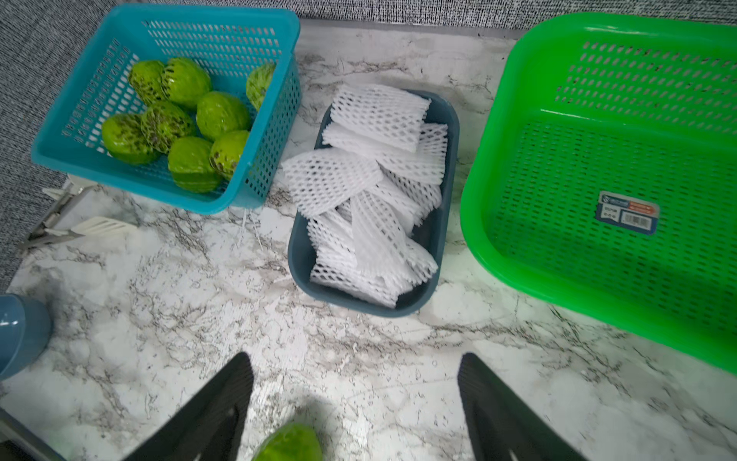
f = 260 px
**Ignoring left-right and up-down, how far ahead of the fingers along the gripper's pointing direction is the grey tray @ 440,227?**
17.4cm

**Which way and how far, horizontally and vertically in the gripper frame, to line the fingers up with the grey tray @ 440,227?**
right 8.2cm; down 3.4cm

